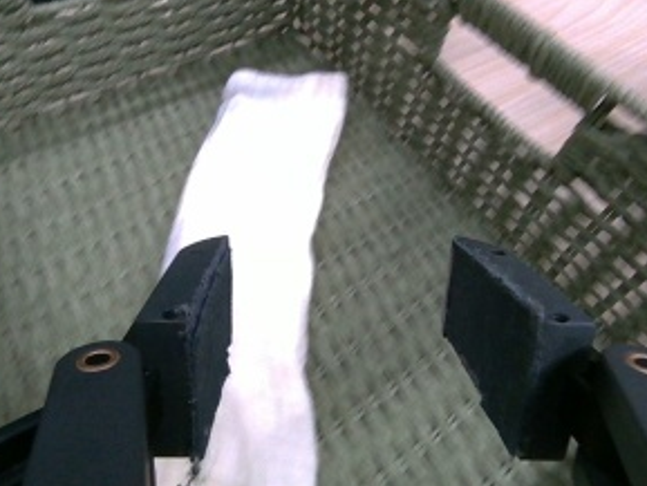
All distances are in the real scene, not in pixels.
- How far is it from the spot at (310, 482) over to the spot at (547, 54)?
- 199 millimeters
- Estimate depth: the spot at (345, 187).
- 297 millimeters
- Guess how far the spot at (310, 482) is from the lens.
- 197 millimeters
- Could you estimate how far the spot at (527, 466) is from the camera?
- 223 millimeters
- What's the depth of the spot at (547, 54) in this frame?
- 202 millimeters
